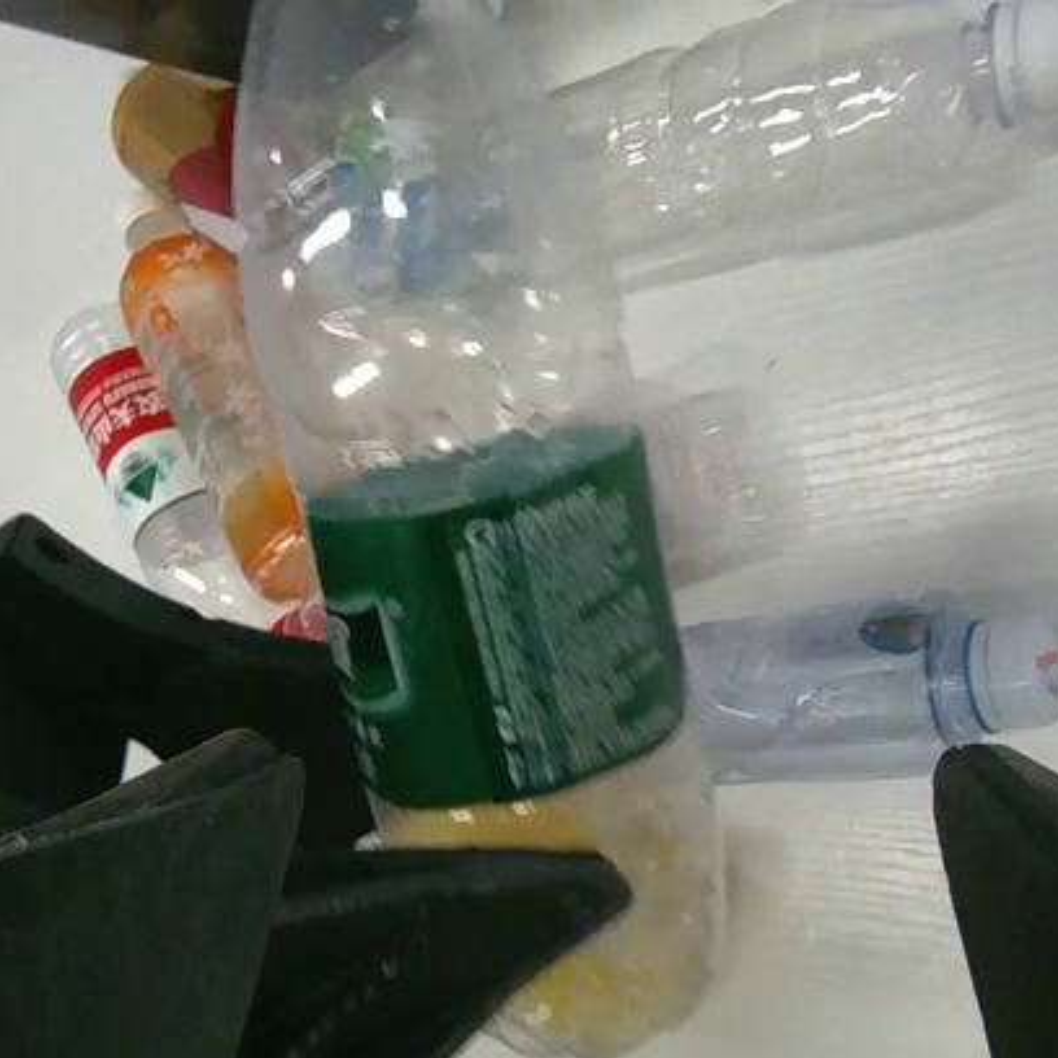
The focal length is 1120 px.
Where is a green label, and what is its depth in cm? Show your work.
Position in the image: (488, 545)
Endpoints: (468, 454), (532, 795)
Size in the image = sqrt((532 - 468)^2 + (795 - 454)^2) = 347 px
True size: about 6.0 cm
Distance = focal length * true size / size in the image = 1120 * 6.0 / 347 = 19.4 cm
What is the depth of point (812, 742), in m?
0.391
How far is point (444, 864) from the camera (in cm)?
18.9
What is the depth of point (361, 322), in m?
0.193
